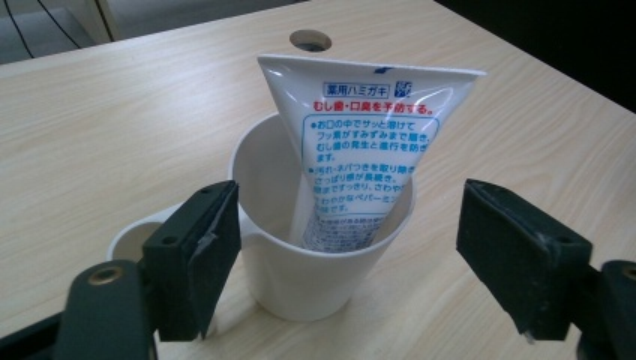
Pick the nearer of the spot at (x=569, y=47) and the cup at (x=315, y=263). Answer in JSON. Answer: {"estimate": "cup at (x=315, y=263)"}
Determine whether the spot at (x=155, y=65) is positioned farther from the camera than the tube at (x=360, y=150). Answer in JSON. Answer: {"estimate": true}
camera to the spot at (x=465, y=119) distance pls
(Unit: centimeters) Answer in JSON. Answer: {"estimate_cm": 32}
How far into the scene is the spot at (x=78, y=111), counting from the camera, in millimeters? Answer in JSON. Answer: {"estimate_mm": 260}
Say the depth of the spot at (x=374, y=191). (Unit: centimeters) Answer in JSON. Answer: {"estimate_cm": 10}
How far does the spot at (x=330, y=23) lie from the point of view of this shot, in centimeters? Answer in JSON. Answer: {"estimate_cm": 41}
